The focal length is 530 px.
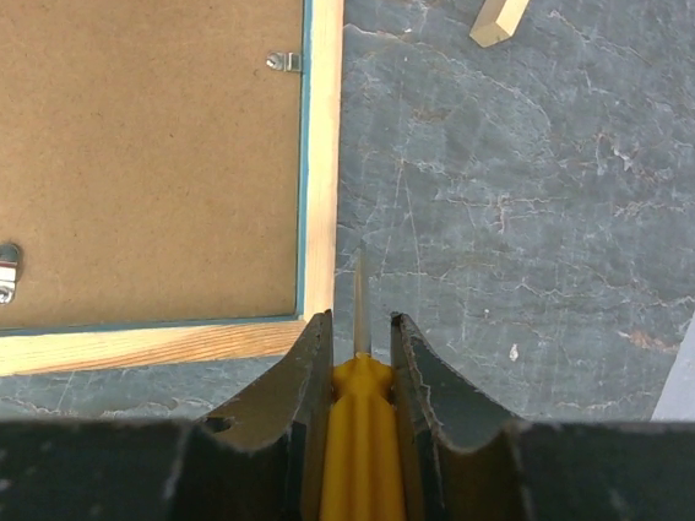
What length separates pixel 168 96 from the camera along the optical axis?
21.9cm

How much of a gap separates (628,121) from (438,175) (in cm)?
15.2

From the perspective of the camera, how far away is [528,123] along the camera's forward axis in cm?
30.6

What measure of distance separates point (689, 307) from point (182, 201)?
36.5cm

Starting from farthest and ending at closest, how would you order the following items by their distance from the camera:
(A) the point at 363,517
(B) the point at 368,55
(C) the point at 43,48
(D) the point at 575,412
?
(D) the point at 575,412, (B) the point at 368,55, (C) the point at 43,48, (A) the point at 363,517

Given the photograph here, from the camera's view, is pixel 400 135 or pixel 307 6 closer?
pixel 307 6

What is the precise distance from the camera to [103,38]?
0.681 feet

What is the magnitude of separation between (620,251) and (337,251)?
0.206 metres

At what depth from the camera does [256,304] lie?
24.3 cm

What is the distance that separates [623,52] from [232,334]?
0.297 m

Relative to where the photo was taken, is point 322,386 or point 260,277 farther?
point 260,277

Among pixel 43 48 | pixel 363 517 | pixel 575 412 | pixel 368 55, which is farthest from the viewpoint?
pixel 575 412

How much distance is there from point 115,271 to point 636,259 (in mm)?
322

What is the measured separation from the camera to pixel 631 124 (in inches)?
13.39

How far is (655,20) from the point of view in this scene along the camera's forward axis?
340mm

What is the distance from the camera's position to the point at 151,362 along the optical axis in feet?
0.733

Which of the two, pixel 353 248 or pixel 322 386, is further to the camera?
pixel 353 248

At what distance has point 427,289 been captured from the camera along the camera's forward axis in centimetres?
28.8

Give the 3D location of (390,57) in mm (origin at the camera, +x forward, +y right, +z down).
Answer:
(266, 22, -102)

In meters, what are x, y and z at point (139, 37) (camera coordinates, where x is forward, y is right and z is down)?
(0.213, -0.082, -0.088)

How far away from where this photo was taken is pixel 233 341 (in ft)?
0.776

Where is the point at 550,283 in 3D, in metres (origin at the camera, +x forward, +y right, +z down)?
(0.324, 0.127, 0.015)

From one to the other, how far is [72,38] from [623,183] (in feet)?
1.047
